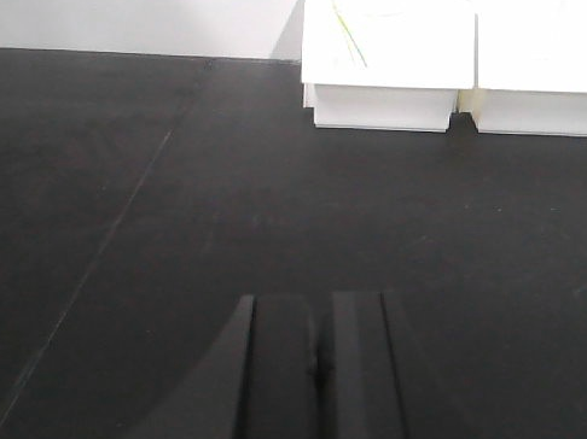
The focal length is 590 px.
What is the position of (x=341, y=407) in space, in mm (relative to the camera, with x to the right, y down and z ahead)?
(7, 25, 82)

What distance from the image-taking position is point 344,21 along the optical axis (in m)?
0.577

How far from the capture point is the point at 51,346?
0.330 m

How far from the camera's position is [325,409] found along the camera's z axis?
8.5cm

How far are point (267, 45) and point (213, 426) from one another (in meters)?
0.709

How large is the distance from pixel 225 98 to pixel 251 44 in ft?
0.496

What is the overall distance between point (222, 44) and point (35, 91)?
0.749 feet

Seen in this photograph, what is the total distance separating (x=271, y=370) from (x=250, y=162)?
422 millimetres

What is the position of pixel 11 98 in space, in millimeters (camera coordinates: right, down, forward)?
(-287, -125, 619)

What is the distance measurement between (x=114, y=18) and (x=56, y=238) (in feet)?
1.380

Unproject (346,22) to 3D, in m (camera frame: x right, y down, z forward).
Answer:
(0.052, -0.195, 0.578)

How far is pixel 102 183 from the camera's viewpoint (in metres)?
0.476

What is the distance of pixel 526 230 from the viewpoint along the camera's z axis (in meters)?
0.427

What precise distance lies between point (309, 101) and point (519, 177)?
0.223 meters

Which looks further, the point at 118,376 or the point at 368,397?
the point at 118,376

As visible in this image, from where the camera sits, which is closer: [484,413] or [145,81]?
[484,413]

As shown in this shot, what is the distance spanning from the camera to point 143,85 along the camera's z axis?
65.8 cm

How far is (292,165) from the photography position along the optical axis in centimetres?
50.1

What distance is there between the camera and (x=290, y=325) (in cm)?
10.2

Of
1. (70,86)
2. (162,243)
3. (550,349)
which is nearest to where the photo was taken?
(550,349)

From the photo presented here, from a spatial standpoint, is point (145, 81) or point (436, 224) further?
point (145, 81)

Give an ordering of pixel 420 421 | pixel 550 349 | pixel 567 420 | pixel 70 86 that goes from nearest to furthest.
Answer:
pixel 420 421, pixel 567 420, pixel 550 349, pixel 70 86

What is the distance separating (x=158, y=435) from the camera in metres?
0.074
